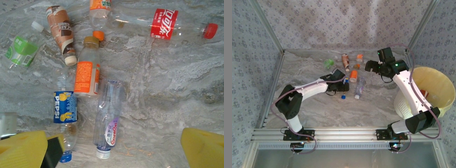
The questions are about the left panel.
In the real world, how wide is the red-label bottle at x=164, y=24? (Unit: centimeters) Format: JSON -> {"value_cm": 4.5}
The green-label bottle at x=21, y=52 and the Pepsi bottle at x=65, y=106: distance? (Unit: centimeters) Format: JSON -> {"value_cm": 22.3}
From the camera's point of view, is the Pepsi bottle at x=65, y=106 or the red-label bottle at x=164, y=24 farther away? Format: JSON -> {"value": "Pepsi bottle"}
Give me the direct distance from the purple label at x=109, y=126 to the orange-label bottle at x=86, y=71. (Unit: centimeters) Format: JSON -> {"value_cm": 13.4}
